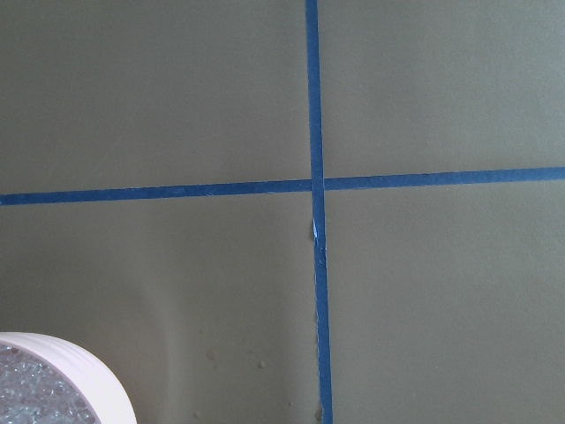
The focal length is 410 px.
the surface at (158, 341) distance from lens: 14 inches
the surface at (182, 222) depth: 14 inches
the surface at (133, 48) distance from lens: 14 inches
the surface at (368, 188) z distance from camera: 13 inches
